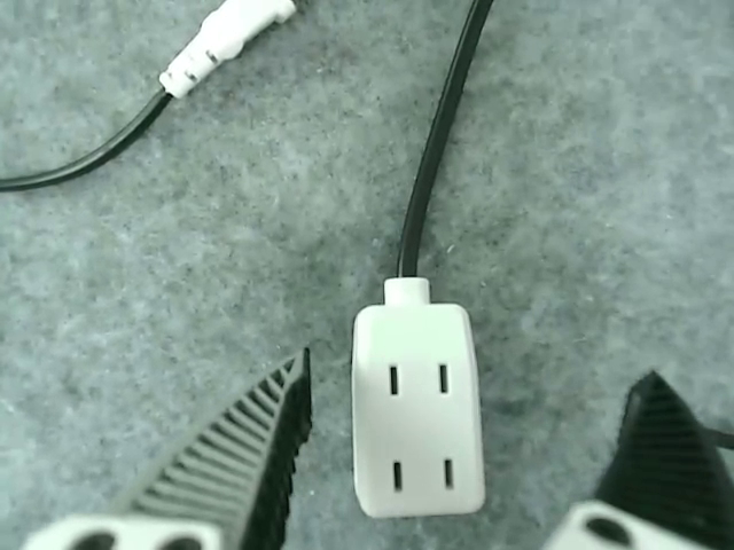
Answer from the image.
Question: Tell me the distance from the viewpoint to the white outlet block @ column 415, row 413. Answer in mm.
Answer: 110 mm.

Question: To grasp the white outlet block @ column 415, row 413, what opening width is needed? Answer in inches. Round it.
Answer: 1 in.

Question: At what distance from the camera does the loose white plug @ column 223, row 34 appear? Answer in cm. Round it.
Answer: 11 cm.

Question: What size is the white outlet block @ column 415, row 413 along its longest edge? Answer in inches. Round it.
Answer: 2 in.

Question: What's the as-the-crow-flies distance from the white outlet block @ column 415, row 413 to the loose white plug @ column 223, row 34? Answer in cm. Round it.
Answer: 9 cm.

